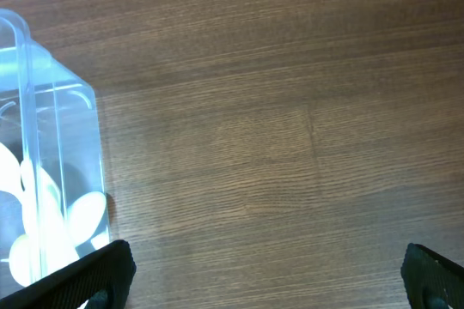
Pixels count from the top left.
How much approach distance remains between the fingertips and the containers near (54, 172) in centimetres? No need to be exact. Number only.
17

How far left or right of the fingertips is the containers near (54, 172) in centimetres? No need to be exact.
left 21

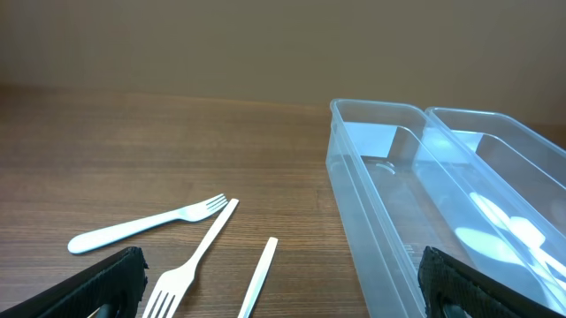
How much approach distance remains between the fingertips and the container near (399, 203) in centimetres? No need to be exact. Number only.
25

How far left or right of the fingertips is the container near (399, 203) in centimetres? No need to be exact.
right 15

